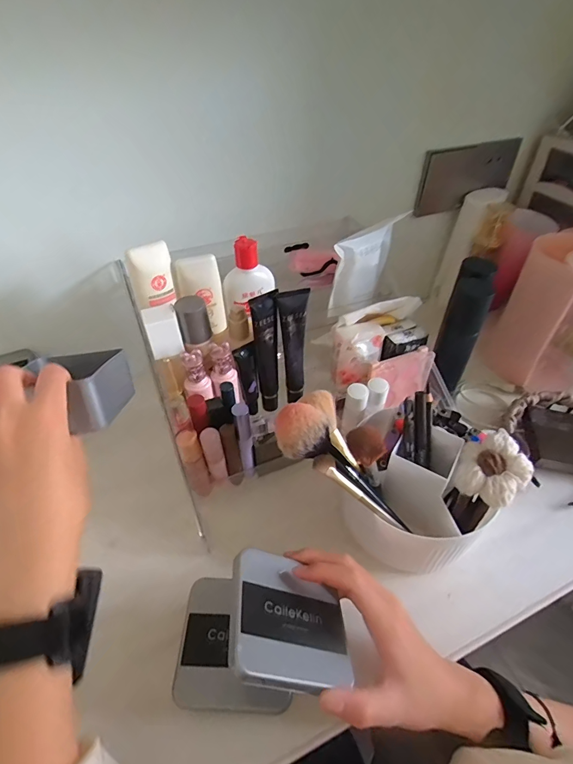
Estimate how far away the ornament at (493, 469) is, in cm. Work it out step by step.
Endpoints: (461, 494), (515, 440)
True size ≈ 6.6 cm
Apparent size = √((515 − 461)² + (494 − 440)²) = 76 px
Focal length ≈ 400 px
Depth = focal length × true size / apparent size = 400 × 6.6 / 76 = 34.7 cm
